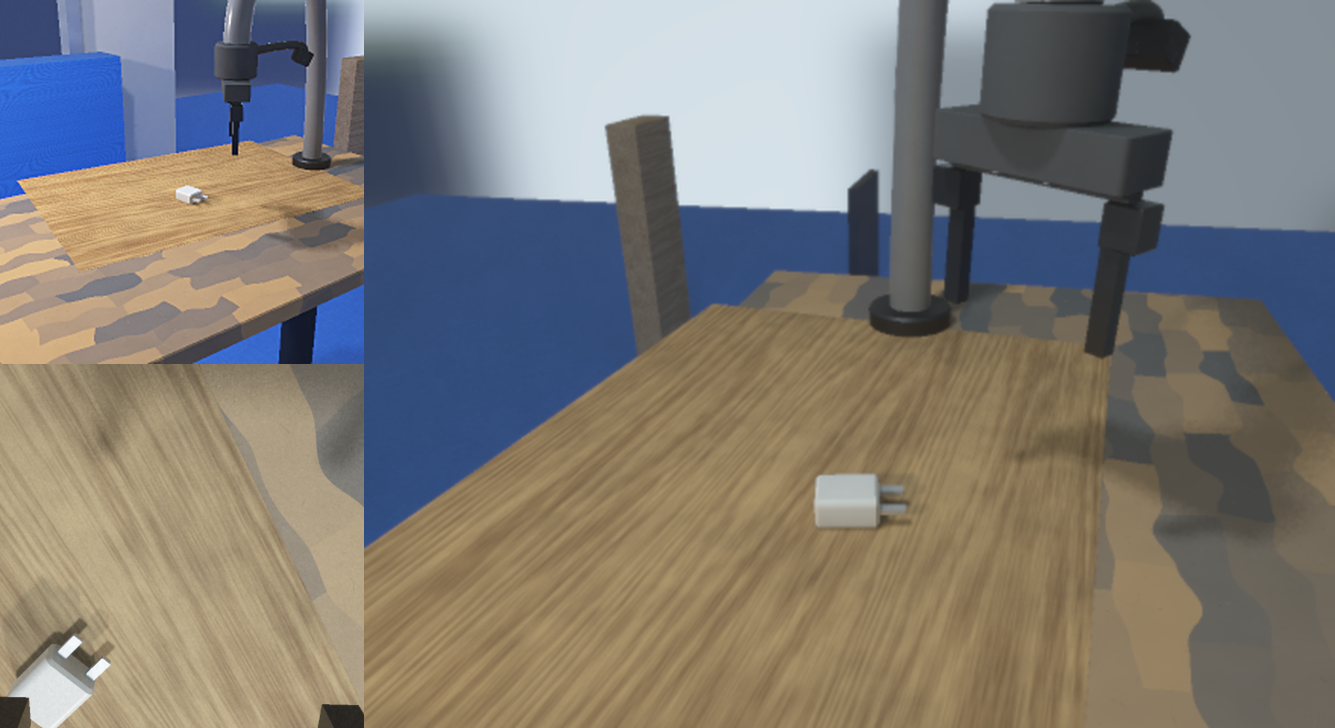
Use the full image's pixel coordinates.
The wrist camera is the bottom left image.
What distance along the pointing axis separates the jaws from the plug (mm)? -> 117 millimetres
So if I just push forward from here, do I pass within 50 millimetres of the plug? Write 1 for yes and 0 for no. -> 0
